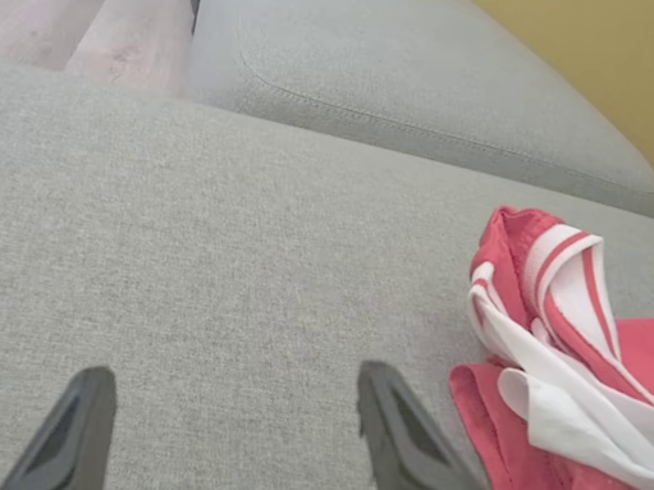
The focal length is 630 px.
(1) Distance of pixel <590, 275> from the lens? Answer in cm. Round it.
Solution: 25
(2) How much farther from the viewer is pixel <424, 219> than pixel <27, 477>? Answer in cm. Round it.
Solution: 31
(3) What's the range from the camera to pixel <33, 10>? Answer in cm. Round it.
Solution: 161
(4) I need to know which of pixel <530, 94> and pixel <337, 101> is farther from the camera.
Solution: pixel <530, 94>
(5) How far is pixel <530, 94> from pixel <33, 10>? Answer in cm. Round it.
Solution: 134
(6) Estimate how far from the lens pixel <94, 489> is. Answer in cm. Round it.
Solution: 8
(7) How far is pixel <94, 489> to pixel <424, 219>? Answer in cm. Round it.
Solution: 31
